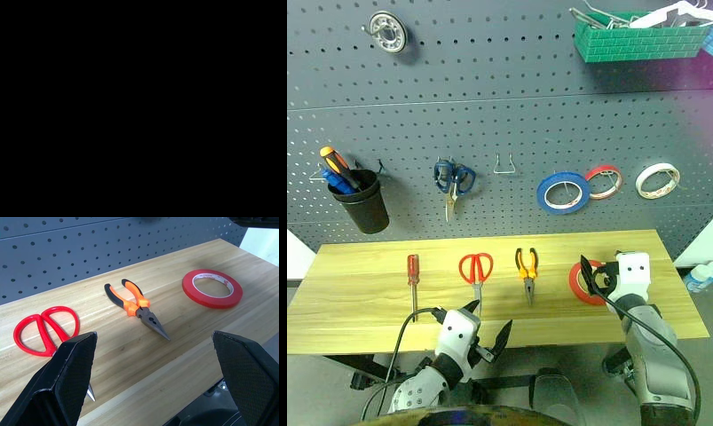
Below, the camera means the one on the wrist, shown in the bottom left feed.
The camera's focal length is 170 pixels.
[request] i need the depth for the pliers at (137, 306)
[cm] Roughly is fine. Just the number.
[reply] 28
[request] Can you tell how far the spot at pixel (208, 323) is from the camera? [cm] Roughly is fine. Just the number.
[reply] 29
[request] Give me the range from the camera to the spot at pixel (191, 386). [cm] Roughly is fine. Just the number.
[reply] 22
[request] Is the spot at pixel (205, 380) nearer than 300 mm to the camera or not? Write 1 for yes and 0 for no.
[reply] 1
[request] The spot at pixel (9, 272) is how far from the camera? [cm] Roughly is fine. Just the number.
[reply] 26
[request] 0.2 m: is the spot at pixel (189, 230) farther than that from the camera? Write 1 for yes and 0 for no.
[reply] 1
